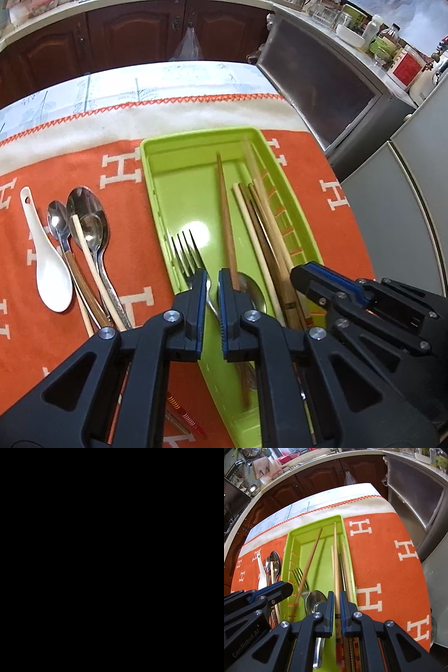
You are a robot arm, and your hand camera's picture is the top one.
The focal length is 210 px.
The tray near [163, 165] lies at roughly 19.9 cm from the camera.
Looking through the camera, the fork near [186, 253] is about 18.1 cm away.
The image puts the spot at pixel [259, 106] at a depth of 28.1 cm.
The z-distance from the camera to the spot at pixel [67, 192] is 17.8 cm.
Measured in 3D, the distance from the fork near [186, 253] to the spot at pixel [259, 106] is 24.2 cm.
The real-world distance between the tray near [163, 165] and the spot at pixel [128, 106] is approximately 12.5 cm.
